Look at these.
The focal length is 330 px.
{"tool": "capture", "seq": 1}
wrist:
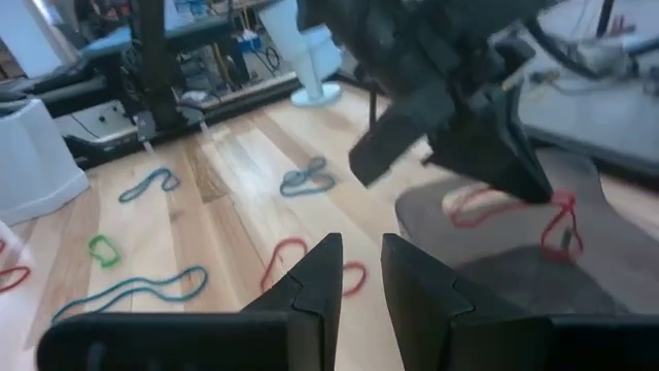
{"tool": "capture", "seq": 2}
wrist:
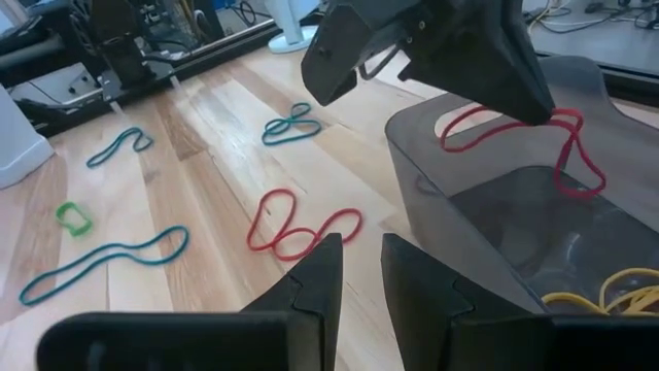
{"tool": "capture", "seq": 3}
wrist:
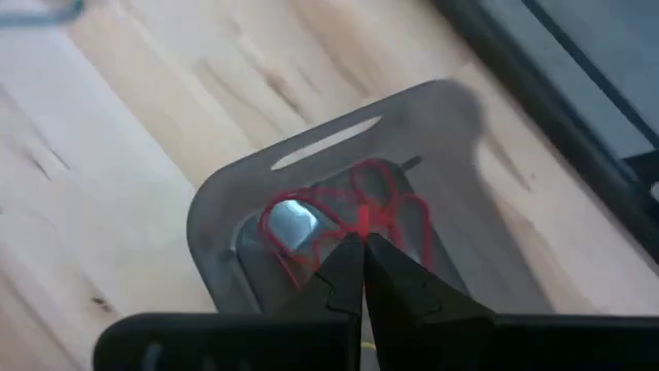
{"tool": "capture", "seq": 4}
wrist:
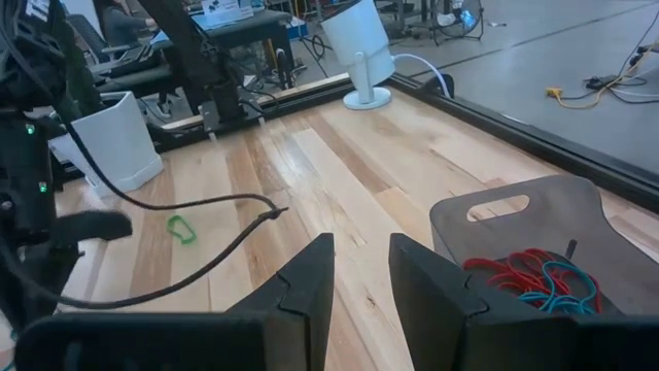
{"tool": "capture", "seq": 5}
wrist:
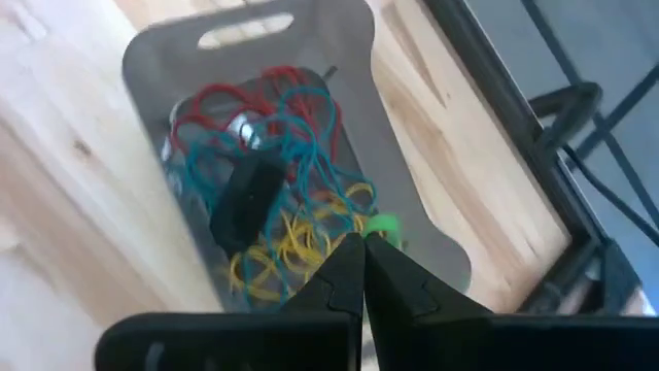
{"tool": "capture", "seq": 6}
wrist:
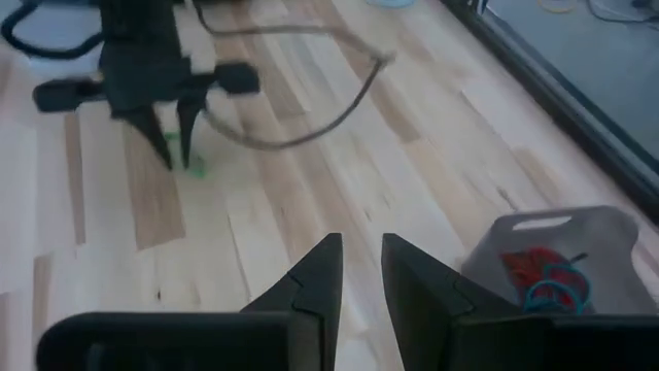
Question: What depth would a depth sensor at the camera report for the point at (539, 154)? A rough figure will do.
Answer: approximately 17 in

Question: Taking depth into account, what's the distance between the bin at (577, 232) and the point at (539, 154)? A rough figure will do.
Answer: approximately 6 in

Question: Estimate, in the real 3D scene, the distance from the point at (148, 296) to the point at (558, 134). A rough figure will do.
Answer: approximately 20 in

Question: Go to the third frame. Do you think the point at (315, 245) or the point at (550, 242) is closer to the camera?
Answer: the point at (315, 245)

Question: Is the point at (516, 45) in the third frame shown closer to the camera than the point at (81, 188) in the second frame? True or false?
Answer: true

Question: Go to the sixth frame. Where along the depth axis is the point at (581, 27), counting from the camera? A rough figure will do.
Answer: approximately 87 in

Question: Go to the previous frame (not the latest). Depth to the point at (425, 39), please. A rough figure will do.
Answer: approximately 12 in

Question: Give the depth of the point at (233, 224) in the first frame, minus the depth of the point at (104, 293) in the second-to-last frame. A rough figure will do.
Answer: 7 in

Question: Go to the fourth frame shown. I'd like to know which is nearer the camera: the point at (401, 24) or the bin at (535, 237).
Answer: the bin at (535, 237)

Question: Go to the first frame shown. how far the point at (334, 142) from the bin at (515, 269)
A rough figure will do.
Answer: approximately 12 in

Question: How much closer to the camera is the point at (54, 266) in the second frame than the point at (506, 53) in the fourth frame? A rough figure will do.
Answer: 125 in

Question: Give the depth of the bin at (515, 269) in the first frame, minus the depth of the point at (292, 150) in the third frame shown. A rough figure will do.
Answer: 2 in

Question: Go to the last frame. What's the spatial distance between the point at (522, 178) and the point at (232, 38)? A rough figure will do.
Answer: approximately 17 in

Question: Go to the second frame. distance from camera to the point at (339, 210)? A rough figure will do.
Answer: approximately 11 in

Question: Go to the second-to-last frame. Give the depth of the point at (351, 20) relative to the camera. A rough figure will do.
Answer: approximately 8 in

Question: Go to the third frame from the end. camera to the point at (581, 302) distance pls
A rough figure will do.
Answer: approximately 10 in

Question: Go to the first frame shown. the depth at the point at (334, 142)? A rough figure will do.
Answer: approximately 20 in

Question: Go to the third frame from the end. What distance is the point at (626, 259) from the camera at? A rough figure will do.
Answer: approximately 10 in

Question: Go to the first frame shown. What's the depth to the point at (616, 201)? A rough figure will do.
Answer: approximately 12 in

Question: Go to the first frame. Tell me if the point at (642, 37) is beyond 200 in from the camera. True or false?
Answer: false

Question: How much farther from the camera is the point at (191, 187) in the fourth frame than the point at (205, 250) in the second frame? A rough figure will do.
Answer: 11 in

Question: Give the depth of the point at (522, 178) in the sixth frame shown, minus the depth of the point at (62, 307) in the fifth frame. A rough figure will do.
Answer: 8 in

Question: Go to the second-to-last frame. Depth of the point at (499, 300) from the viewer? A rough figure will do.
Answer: approximately 12 in

